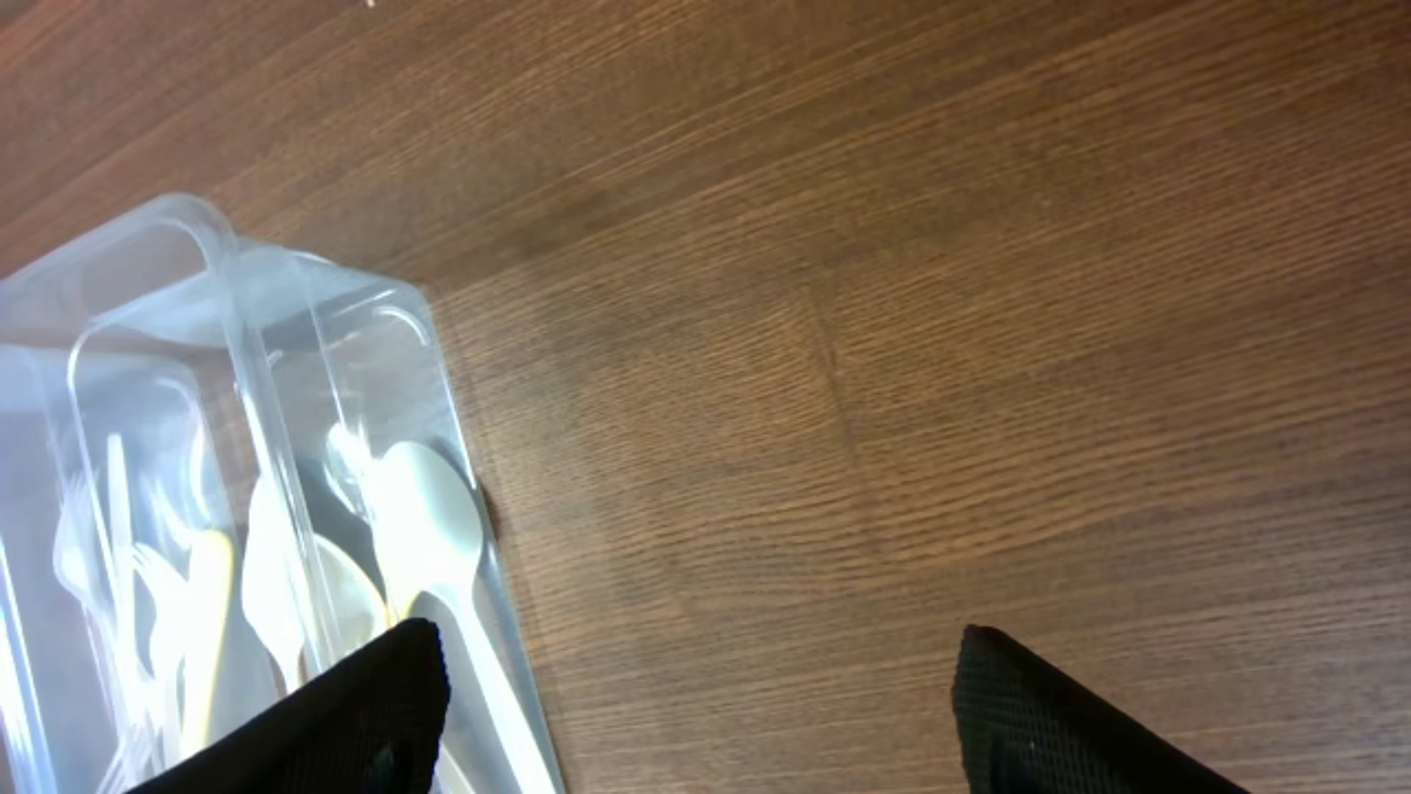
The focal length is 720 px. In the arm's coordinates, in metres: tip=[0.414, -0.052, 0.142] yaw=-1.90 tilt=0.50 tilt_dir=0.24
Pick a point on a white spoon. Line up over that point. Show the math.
White spoon: pixel (428, 532)
Spot straight below the gripper: (829, 493)
Offset right in the image ≈ -0.154 m
Offset up in the image ≈ -0.021 m
Image right, in the arm's axes = (cos(yaw), sin(yaw)) = (cos(-1.90), sin(-1.90)) = (-0.323, -0.946)
Image up, in the arm's axes = (-sin(yaw), cos(yaw)) = (0.946, -0.323)
Move = offset right × image right + offset up × image up = -0.154 × (-0.323, -0.946) + (-0.021) × (0.946, -0.323) = (0.030, 0.152) m
New position = tip + move = (0.414, -0.052) + (0.030, 0.152) = (0.444, 0.100) m
Length of the move = √(0.030² + 0.152²) = 0.155 m
Lined up to begin with (within 0.02 m)? 0.155 ≥ 0.02, so no
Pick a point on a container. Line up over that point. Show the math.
Container: pixel (212, 389)
Spot straight below the gripper: (829, 493)
Offset right in the image ≈ -0.282 m
Offset up in the image ≈ 0.034 m
Image right, in the arm's axes = (cos(yaw), sin(yaw)) = (cos(-1.90), sin(-1.90)) = (-0.323, -0.946)
Image up, in the arm's axes = (-sin(yaw), cos(yaw)) = (0.946, -0.323)
Move = offset right × image right + offset up × image up = -0.282 × (-0.323, -0.946) + 0.034 × (0.946, -0.323) = (0.123, 0.256) m
New position = tip + move = (0.414, -0.052) + (0.123, 0.256) = (0.537, 0.204) m
Length of the move = √(0.123² + 0.256²) = 0.284 m
Lined up to begin with (within 0.02 m)? 0.284 ≥ 0.02, so no
